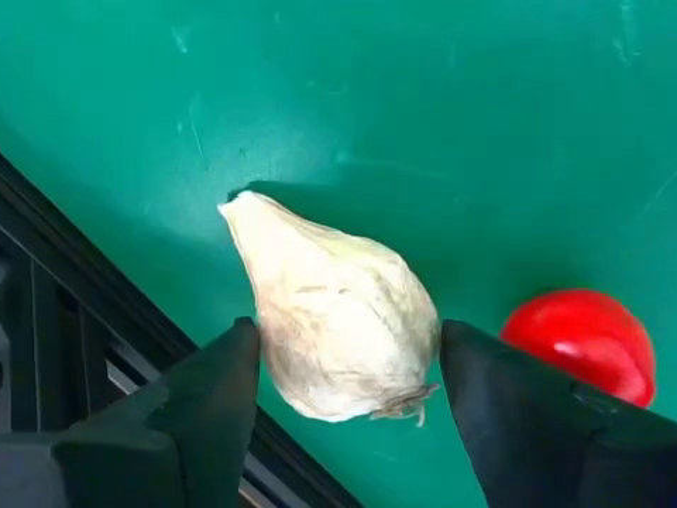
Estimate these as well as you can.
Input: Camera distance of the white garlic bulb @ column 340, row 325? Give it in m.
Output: roughly 0.101 m
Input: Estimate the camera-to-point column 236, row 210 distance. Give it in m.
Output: roughly 0.120 m
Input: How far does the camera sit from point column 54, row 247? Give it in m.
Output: roughly 0.135 m
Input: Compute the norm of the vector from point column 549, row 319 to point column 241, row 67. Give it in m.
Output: roughly 0.091 m
